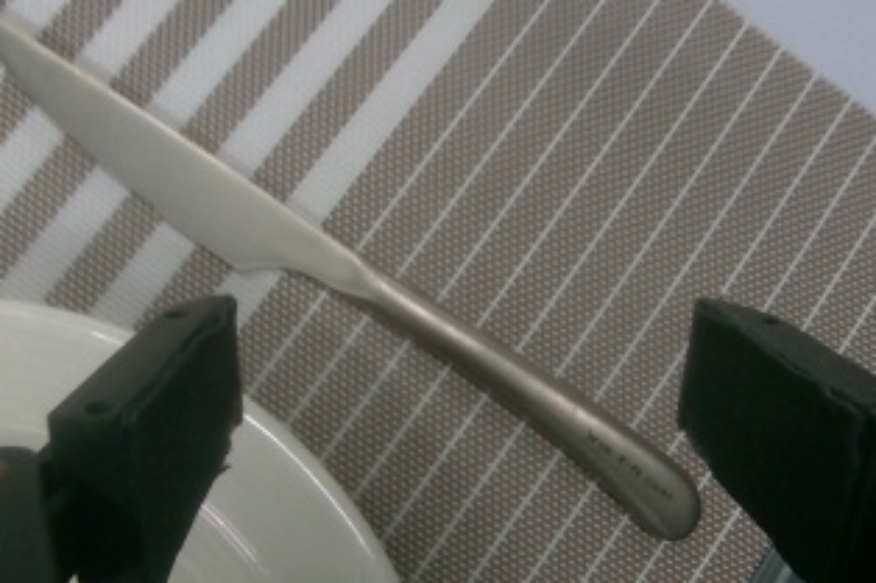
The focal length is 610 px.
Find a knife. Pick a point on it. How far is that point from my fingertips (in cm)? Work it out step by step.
Where the fingertips would meet: pixel (451, 319), depth ≈ 11.2 cm
Knife: pixel (221, 210), depth ≈ 16.3 cm
Forward = object depth − fingertip depth = 16.3 − 11.2 = 5.1 cm
Right of the fingertips ≈ -5.8 cm
Down from the fingertips ≈ -2.6 cm
Distance = √(forward² + right² + down²) = √(5.1² + (-5.8)² + (-2.6)²) = 8.1 cm
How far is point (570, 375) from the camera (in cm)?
16.8
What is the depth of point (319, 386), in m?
0.162
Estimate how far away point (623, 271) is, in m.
0.171
